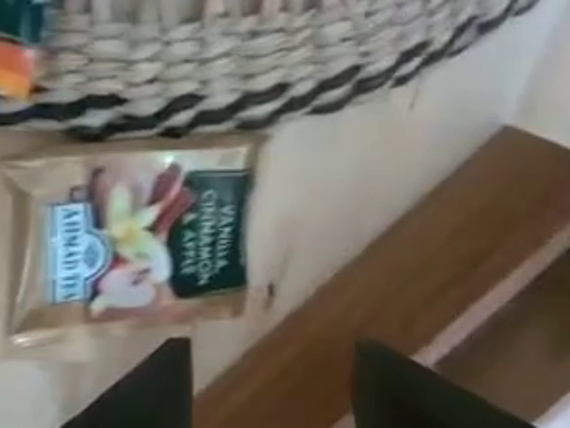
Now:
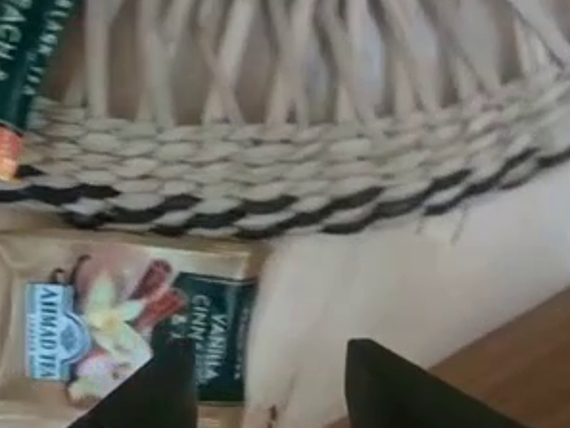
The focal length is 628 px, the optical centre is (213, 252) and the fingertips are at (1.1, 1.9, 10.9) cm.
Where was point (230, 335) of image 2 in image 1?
[235, 224]
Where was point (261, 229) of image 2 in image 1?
[260, 118]
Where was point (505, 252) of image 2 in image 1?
[449, 112]
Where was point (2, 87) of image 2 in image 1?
out of view
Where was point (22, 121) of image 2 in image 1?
[35, 34]
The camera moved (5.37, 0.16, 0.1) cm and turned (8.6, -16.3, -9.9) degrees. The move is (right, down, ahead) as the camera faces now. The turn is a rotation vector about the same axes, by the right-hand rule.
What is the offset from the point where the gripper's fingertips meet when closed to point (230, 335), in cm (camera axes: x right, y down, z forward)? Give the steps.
Same point in image 1: (235, 224)
Lens distortion: small
Without the rotation = (235, 224) rotated by (-8.6, 16.3, 9.9) degrees = (417, 340)
Disparity in x = 417 - 230 = 187 px
Pixels from centre = 417 - 213 = 204 px
Depth = (focal length * move right - pixels from centre * move ahead) / disparity = (628 * 5.37 - 204 * 0.1) / 187 = (3372.36 - 20.4) / 187 = 3351.96 / 187 = 17.9 cm
Right of the camera = (x - centre x) * depth / focal length = (230 - 213) * 17.9 / 628 = 0.5 cm
Down from the camera = (y - centre y) * depth / focal length = (335 - 252) * 17.9 / 628 = 2.4 cm
Offset = (right, down, depth) - fingertips = (0.5, 2.4, 17.9) - (1.1, 1.9, 10.9) = (-0.6, 0.5, 7.0) cm
Between the fingers? no
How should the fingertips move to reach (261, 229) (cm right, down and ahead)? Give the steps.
Same point in image 1: (260, 118)
Lens distortion: small
Without the rotation = (260, 118) rotated by (-8.6, 16.3, 9.9) degrees = (461, 235)
Disparity in x = 461 - 261 = 200 px
Pixels from centre = 461 - 213 = 248 px
Depth = (focal length * move right - pixels from centre * move ahead) / disparity = (628 * 5.37 - 248 * 0.1) / 200 = (3372.36 - 24.8) / 200 = 3347.56 / 200 = 16.7 cm
Right of the camera = (x - centre x) * depth / focal length = (261 - 213) * 16.7 / 628 = 1.3 cm
Down from the camera = (y - centre y) * depth / focal length = (229 - 252) * 16.7 / 628 = -0.6 cm
Offset = (right, down, depth) - fingertips = (1.3, -0.6, 16.7) - (1.1, 1.9, 10.9) = (0.2, -2.5, 5.8) cm
Between the fingers? no
